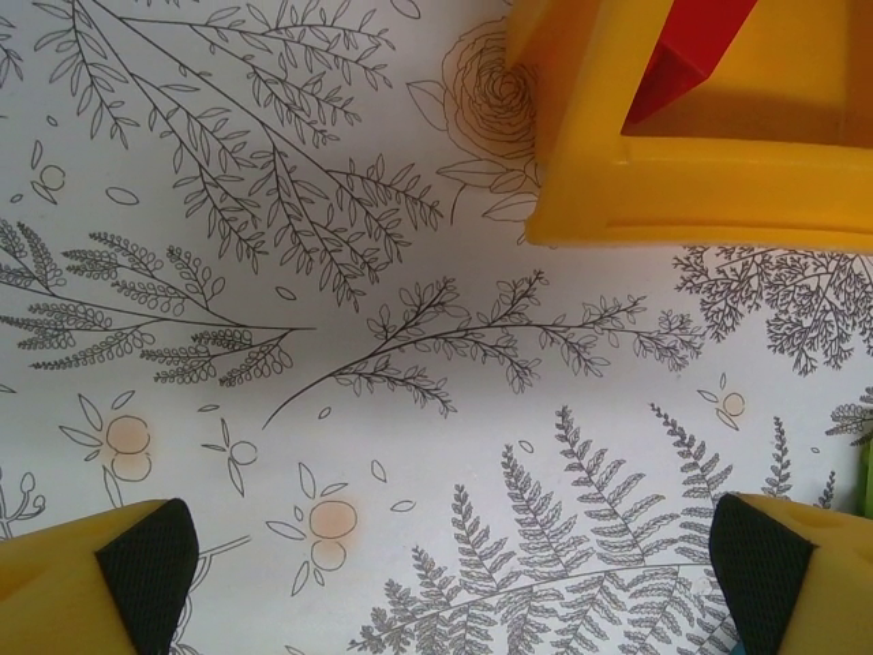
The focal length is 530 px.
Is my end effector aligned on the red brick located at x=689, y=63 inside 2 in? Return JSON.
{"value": false}

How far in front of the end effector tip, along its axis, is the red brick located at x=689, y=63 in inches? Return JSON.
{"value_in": 2.6}

